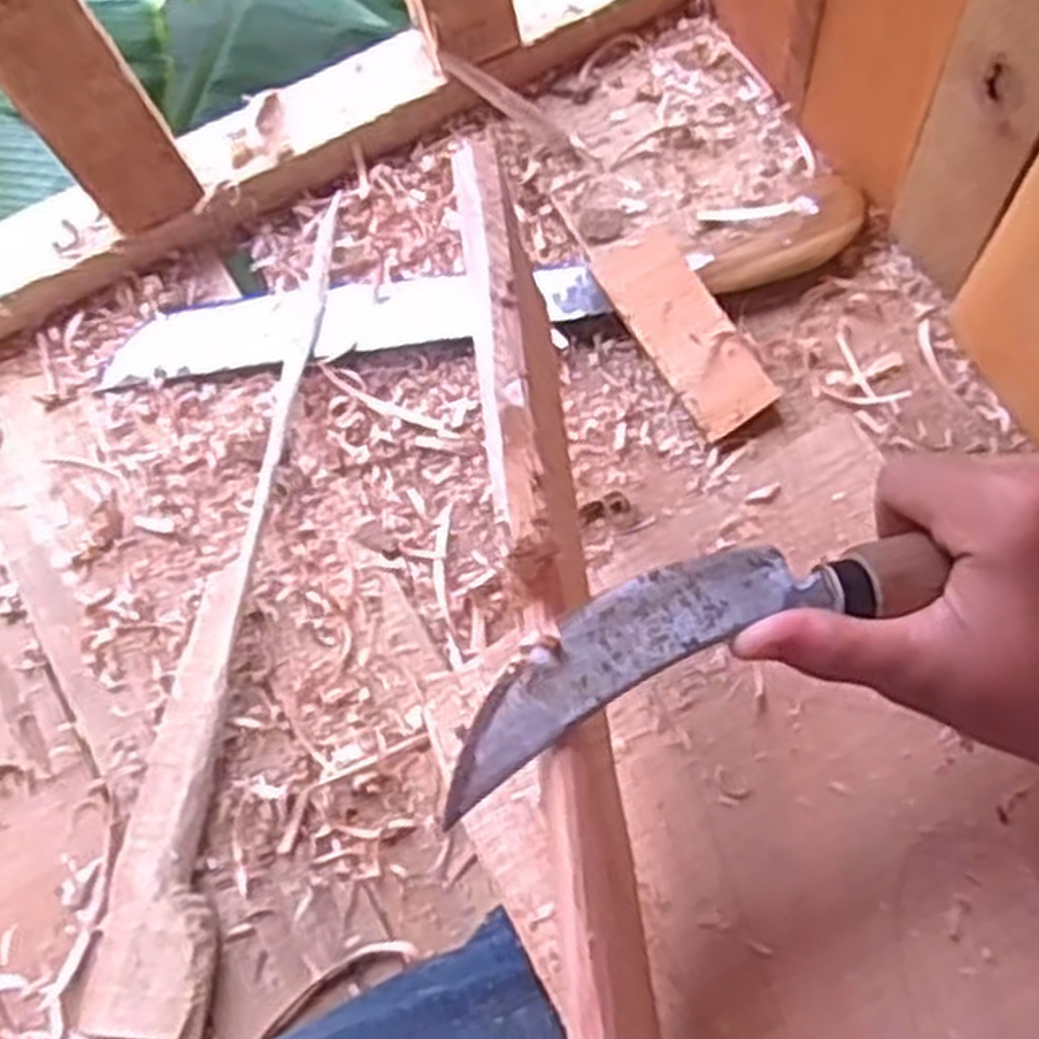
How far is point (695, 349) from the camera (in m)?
0.628
